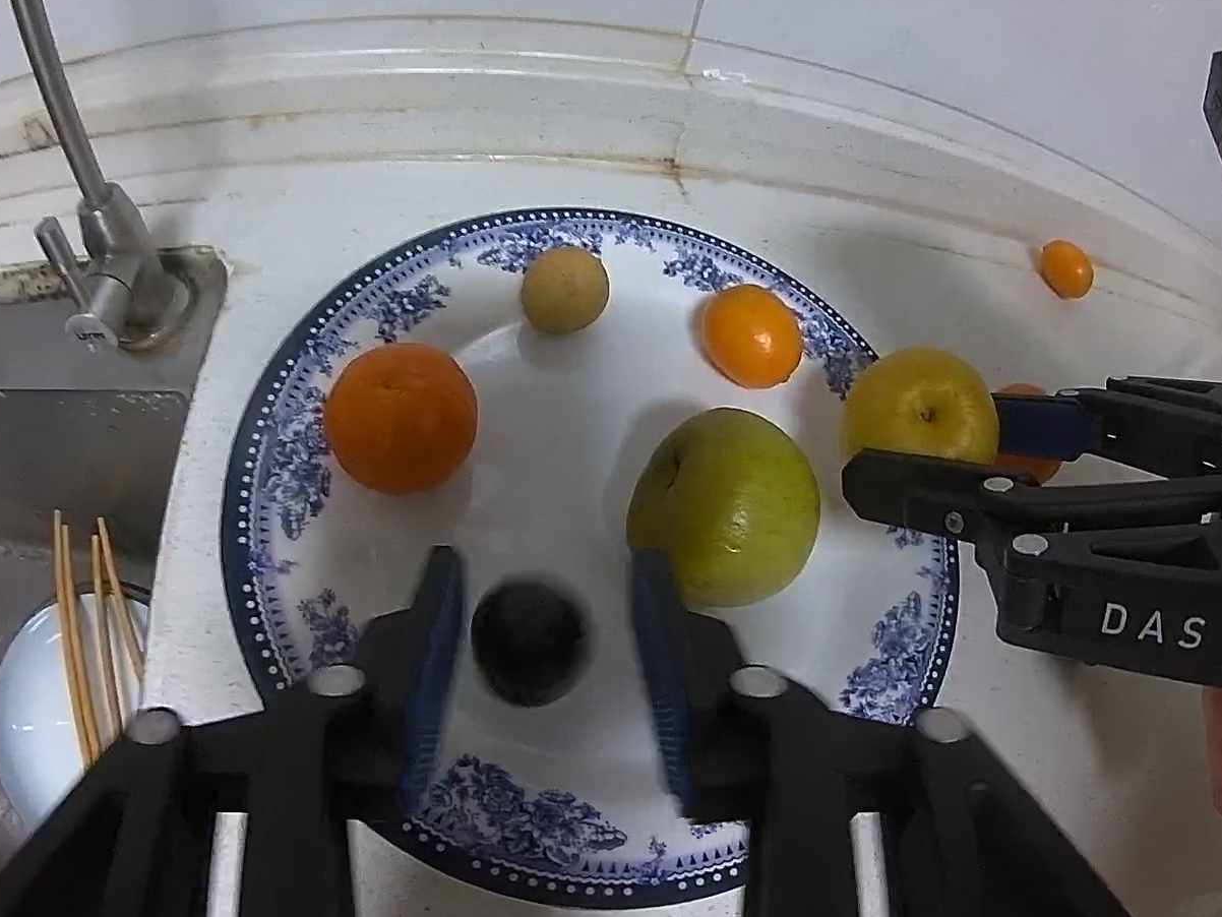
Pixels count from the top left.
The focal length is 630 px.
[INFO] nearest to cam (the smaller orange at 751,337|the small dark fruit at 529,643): small dark fruit
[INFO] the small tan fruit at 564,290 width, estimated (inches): 1.1
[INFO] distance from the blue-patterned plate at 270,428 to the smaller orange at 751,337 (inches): 5.7
